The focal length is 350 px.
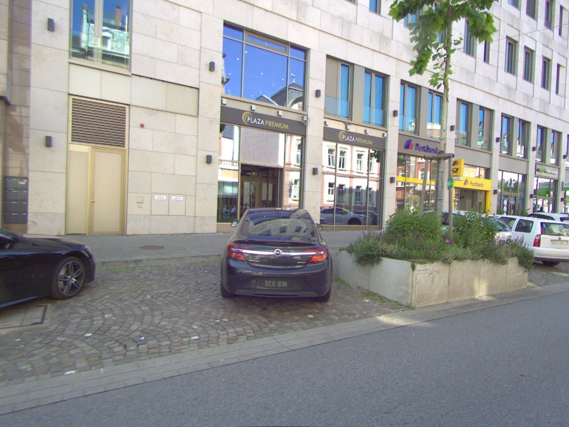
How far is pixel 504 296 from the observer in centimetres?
697

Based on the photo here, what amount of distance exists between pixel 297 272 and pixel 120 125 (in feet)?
31.5

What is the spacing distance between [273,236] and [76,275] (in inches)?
133

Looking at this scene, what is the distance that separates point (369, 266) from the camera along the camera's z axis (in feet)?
21.7

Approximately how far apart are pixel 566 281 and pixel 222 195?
1310 inches

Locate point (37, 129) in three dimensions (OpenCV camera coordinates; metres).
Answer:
(-7.31, -2.39, 10.28)

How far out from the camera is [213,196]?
520 inches

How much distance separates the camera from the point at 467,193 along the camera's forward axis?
80.9ft

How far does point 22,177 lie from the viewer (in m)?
10.4

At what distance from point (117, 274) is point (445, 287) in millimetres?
6260

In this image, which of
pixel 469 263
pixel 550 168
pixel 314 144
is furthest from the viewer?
pixel 550 168

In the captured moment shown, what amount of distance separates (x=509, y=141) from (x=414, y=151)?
400 inches

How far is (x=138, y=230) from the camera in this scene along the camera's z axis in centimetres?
1191

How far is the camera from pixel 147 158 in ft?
39.3

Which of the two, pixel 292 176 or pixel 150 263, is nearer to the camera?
pixel 150 263

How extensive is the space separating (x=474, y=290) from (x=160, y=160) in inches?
401

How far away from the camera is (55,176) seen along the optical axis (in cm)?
1055

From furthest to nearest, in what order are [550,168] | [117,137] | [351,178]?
[351,178] > [550,168] > [117,137]

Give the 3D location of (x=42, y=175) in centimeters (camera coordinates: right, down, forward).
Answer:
(-722, -109, 1038)

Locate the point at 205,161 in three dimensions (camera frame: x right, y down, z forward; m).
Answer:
(-2.95, -1.85, 13.03)

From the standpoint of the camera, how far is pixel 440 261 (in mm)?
6301

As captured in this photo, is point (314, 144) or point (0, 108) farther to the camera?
point (314, 144)
